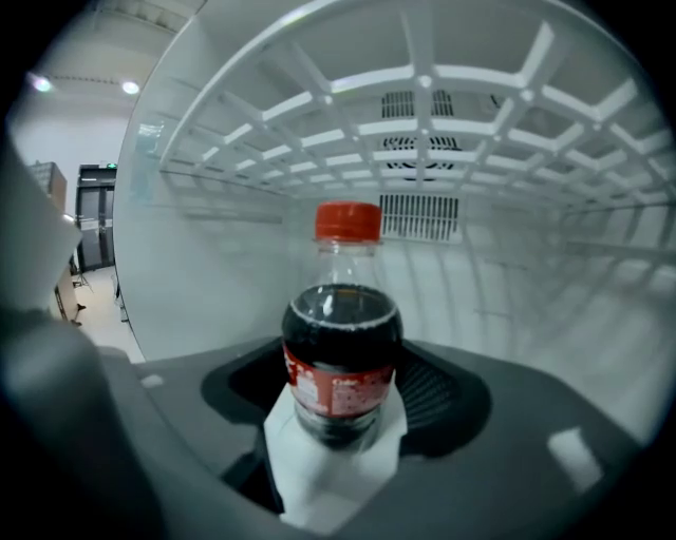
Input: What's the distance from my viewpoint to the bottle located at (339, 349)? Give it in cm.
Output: approximately 5.6 centimeters
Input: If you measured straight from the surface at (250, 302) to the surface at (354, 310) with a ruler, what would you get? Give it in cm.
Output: approximately 17.0 centimeters
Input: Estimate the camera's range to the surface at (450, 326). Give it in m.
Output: approximately 0.157 meters
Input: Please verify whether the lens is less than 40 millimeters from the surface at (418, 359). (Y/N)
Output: N
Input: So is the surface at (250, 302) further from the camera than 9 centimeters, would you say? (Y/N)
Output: Y
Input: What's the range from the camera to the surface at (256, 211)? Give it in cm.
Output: approximately 17.4 centimeters
